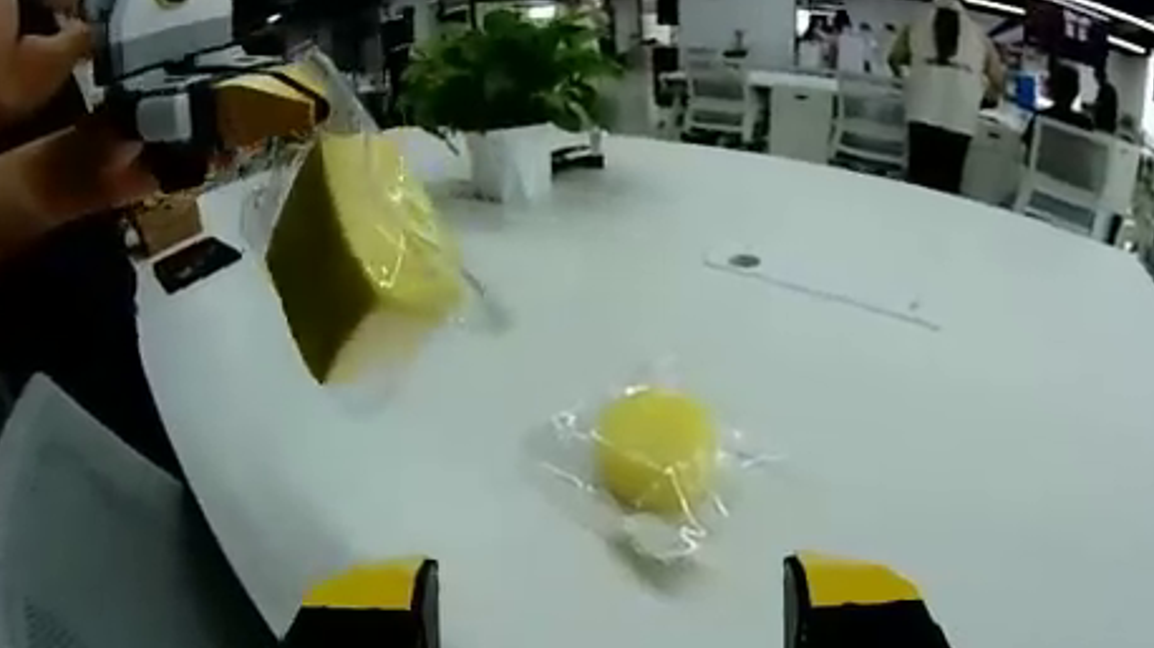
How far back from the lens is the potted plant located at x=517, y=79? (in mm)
The depth is 744 mm.
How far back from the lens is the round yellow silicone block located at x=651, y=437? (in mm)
The depth is 319 mm.
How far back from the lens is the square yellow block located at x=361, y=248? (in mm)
The depth is 156 mm.
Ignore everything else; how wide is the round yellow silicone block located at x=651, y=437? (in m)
About 0.074 m, judging by the image.
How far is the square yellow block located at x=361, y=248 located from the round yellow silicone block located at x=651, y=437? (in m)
Close to 0.215 m.
